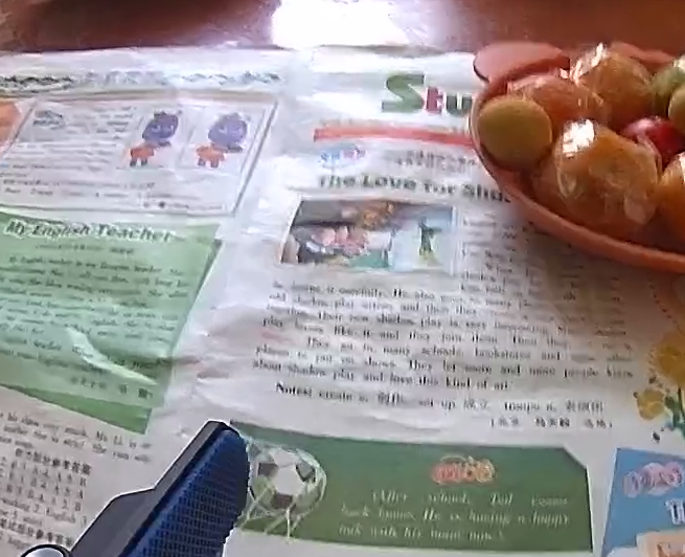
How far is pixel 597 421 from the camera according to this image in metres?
0.177

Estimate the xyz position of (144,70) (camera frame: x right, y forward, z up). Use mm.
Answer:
(-109, 320, 106)

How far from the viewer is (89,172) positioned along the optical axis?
0.275m

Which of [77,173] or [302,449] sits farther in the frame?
[77,173]

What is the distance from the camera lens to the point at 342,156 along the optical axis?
0.264 metres

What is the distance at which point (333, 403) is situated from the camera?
0.191m

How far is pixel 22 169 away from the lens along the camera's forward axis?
0.282 meters

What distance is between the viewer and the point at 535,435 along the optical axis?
0.177 meters

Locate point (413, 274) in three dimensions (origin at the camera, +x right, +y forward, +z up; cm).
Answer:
(2.4, 22.0, 0.1)

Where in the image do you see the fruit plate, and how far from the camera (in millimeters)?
[658, 245], 202 millimeters

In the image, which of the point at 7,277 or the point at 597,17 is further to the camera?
the point at 597,17

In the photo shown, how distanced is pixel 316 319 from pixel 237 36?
21.2cm

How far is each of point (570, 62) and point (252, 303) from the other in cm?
17.4

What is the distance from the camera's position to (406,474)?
0.569ft

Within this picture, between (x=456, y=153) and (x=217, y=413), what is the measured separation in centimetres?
14.4

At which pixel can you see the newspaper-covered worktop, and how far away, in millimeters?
(402, 9), 362 millimeters

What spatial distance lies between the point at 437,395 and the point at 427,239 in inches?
2.50

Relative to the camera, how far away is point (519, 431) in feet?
0.586

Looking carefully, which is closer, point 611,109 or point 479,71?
point 611,109
